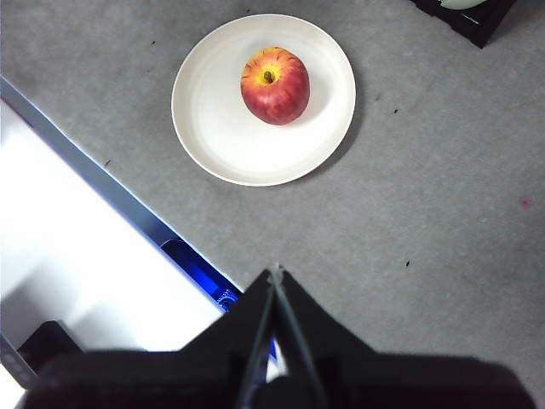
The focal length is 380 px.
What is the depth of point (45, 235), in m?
0.425
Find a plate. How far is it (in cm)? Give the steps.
Pixel: (247, 151)
Edge pixels: (171, 100), (354, 100)
Apparent size = 354 - 171 = 183 px
Actual size ≈ 20.3 cm
Distance = focal length × actual size / apparent size = 380 × 20.3 / 183 = 42.2 cm
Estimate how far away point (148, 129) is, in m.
0.447
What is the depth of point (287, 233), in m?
0.406
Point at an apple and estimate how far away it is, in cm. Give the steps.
Pixel: (275, 85)
Edge pixels: (245, 66), (306, 106)
Apparent size = √((306 - 245)² + (106 - 66)²) = 73 px
Actual size ≈ 7.2 cm
Distance = focal length × actual size / apparent size = 380 × 7.2 / 73 = 37.5 cm
